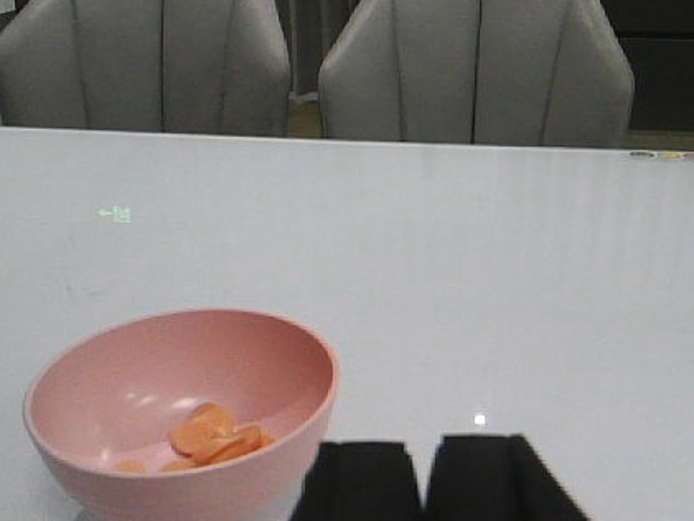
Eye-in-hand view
Report the depth value at the ham @ (x=211, y=439). Answer in inches. Round it.
16 inches
distance from the ham @ (x=211, y=439) to the spot at (x=645, y=264)? Answer in inches. Round it.
15 inches
Depth reading at the spot at (x=98, y=37)? Answer in inches. Round it.
54 inches
Would you say the spot at (x=645, y=264) is behind the spot at (x=119, y=193), depth-wise, from the camera's view?
nope
For this image, determine the depth of the spot at (x=452, y=35). Answer in inches. Round it.
51 inches
In this picture, how far from the camera is the spot at (x=168, y=25)? Answer in inches. Round it.
55 inches
The spot at (x=467, y=197) — depth? Answer in inches. Round it.
30 inches
